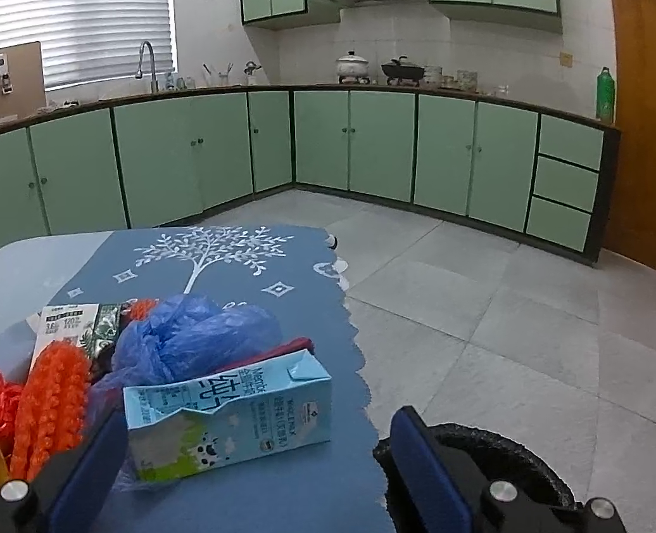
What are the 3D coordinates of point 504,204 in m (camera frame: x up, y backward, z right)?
(0.363, -2.005, 0.994)

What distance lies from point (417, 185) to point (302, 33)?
1702 millimetres

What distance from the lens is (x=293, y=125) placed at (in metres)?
2.625

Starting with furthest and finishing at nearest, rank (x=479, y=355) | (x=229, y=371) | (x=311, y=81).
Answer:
(x=311, y=81), (x=479, y=355), (x=229, y=371)

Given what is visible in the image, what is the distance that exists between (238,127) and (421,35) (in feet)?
4.780

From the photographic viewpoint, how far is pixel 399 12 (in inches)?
92.56

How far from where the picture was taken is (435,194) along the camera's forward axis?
2.237 metres

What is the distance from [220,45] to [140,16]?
0.696 meters

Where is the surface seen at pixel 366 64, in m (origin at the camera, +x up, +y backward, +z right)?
(1.401, -2.450, 0.319)

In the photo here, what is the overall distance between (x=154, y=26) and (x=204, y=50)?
0.438m

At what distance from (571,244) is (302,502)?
215.6 cm

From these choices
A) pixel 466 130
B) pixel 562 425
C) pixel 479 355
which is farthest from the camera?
pixel 466 130

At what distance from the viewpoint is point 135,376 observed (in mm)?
192

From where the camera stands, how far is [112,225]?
1707 millimetres

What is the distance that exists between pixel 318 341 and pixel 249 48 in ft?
10.151

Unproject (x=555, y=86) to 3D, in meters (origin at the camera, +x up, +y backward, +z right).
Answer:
(1.164, -1.974, 1.484)

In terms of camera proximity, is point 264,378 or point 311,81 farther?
point 311,81

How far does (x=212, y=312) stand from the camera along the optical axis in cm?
23.3

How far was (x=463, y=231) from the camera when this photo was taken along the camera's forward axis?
2.104 meters

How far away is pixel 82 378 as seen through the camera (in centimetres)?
16.6

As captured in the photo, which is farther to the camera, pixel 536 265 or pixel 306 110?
pixel 306 110

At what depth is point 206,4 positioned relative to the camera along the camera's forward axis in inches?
90.74

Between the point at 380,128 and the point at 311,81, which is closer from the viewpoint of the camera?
the point at 380,128
